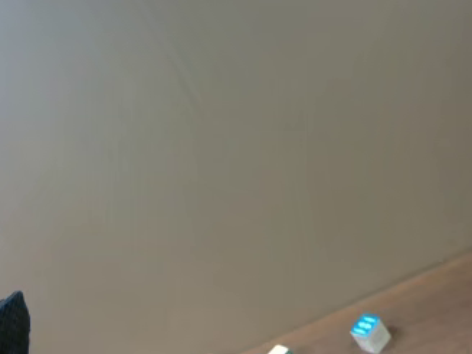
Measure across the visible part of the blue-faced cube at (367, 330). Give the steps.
Physical size: about 4.0 cm
Endpoints: (358, 321), (383, 346)
Size in the image = sqrt((383 - 358)^2 + (346 - 321)^2) = 35 px
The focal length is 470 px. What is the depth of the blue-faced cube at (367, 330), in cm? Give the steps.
Distance = focal length * physical size / size in the image = 470 * 4.0 / 35 = 53.7 cm
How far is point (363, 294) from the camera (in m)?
0.680
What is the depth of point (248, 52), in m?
0.609
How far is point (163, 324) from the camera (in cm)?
76.1
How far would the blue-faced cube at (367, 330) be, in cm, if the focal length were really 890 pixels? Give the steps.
Distance = focal length * physical size / size in the image = 890 * 4.0 / 35 = 101.7 cm
